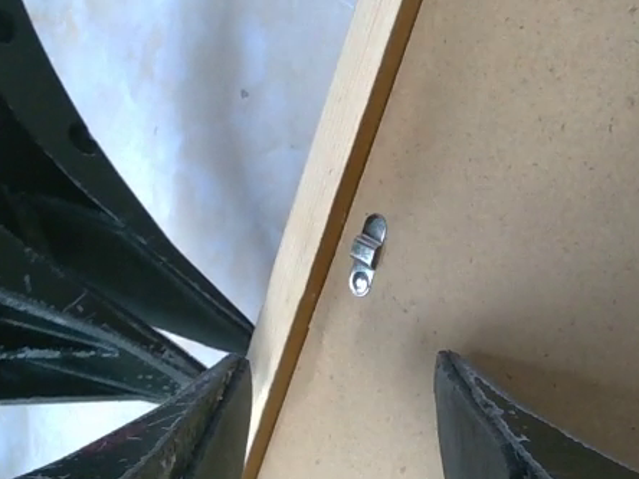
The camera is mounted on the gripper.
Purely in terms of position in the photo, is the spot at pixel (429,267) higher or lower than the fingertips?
higher
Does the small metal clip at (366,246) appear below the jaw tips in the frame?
no
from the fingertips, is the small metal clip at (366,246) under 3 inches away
yes
